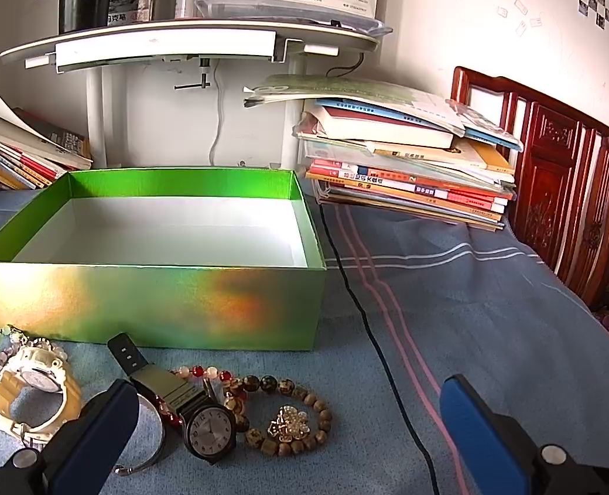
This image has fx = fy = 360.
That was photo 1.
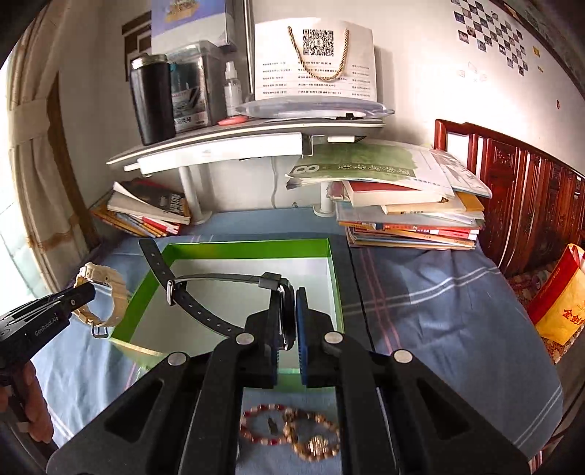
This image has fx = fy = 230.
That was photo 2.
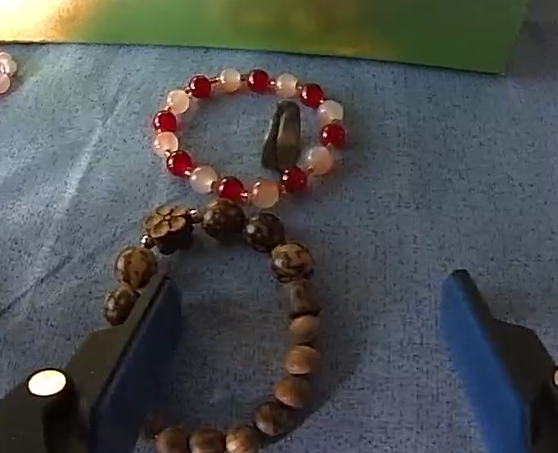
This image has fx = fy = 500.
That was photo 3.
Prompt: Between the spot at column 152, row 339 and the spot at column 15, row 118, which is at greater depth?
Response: spot at column 15, row 118

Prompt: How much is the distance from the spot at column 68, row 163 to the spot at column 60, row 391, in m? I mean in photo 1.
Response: 0.419

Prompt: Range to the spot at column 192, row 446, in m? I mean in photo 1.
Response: 0.159

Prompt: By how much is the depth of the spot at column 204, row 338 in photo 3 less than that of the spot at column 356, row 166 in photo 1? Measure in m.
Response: 0.314

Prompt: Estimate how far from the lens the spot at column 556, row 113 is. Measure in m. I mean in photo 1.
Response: 0.666

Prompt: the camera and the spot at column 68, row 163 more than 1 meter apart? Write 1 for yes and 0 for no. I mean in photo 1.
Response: 0

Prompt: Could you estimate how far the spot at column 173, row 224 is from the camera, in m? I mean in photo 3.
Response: 0.132

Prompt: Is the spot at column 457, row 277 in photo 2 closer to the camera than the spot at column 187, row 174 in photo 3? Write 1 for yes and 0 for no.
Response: 0

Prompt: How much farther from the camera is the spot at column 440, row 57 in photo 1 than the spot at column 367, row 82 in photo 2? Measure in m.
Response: 0.268

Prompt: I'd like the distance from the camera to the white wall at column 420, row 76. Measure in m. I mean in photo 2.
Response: 0.394

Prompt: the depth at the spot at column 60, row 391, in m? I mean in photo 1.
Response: 0.182

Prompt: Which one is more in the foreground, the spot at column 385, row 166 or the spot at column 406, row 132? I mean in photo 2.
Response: spot at column 385, row 166

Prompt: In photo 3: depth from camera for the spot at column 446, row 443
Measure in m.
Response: 0.104

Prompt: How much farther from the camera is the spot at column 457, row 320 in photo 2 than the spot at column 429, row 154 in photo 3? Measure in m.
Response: 0.099

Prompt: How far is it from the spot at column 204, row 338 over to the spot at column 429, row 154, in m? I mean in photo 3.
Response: 0.085

